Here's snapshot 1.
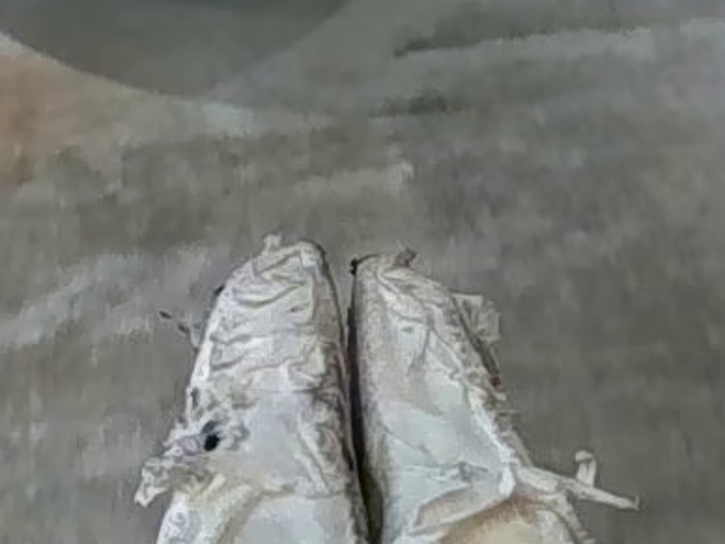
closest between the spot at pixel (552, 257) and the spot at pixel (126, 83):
the spot at pixel (552, 257)
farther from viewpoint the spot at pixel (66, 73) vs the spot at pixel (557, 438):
the spot at pixel (66, 73)
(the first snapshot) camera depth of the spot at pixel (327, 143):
109.2 centimetres
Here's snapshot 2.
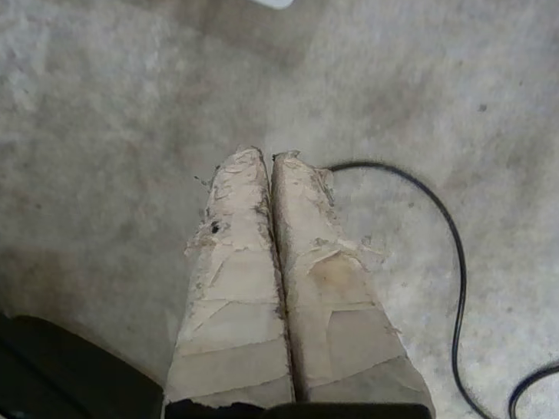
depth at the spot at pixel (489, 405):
57.6 centimetres
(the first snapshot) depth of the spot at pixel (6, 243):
99.9 centimetres
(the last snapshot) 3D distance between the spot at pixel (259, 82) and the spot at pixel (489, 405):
43.6 centimetres
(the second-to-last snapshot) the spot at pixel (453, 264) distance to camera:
96.2 centimetres
